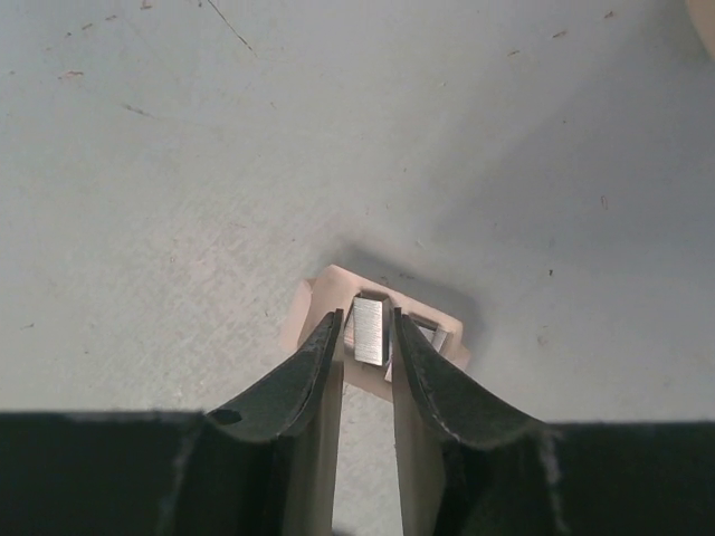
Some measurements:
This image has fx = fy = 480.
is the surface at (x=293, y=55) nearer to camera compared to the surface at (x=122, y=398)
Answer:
yes
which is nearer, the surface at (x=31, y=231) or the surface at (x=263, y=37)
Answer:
the surface at (x=263, y=37)
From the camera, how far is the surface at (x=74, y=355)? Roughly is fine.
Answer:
around 23 cm
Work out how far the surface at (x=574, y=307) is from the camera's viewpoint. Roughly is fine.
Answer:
around 17 cm
